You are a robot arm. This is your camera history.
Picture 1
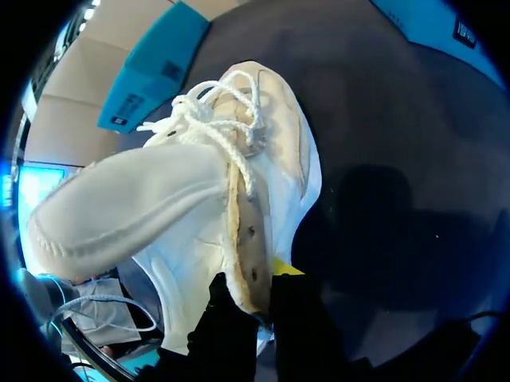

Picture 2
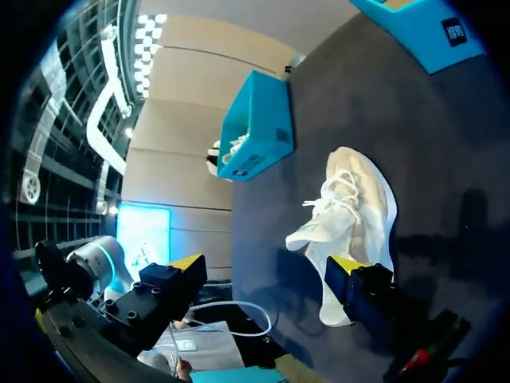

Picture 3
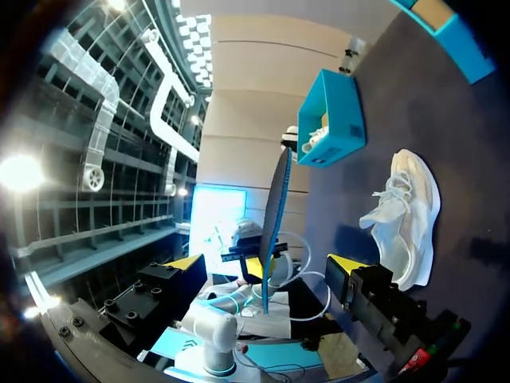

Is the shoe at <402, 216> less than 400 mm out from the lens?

Yes.

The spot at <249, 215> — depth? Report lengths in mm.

2095 mm.

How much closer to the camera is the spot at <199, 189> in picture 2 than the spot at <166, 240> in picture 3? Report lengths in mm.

3898 mm.

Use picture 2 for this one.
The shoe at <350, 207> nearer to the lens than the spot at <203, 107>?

Yes.

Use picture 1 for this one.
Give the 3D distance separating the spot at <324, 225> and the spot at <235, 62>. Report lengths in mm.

263 mm.

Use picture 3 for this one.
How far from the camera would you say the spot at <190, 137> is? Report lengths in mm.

5982 mm.

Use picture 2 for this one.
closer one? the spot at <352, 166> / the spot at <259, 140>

The spot at <352, 166>.

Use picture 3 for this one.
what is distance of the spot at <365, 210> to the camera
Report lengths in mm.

451 mm.

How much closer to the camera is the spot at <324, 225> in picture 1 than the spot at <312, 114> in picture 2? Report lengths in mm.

262 mm.

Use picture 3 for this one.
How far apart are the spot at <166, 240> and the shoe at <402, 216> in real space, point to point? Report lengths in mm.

7282 mm.

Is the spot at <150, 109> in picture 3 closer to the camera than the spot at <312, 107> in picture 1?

No.

